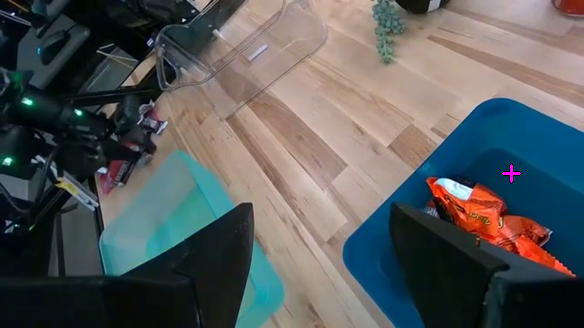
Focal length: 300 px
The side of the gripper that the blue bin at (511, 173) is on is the right.
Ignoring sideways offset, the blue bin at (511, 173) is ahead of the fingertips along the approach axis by 15 centimeters.
